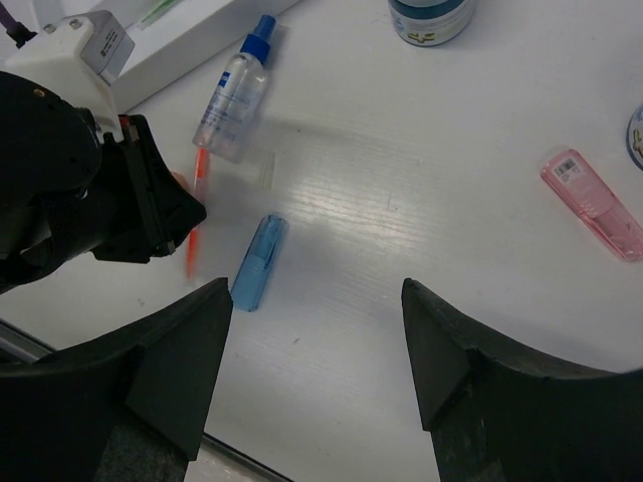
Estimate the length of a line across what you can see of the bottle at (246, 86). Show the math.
True size: about 3.8 cm
Edge pixels: (221, 76), (262, 93)
Size in pixels = sqrt((262 - 221)^2 + (93 - 76)^2) = 44 px
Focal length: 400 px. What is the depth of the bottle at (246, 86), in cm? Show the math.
Depth = focal length * true size / size in pixels = 400 * 3.8 / 44 = 34.5 cm
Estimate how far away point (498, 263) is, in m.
0.286
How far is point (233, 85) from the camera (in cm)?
33.2
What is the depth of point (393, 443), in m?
0.297
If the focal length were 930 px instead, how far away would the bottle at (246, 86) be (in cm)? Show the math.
Depth = focal length * true size / size in pixels = 930 * 3.8 / 44 = 80.3 cm
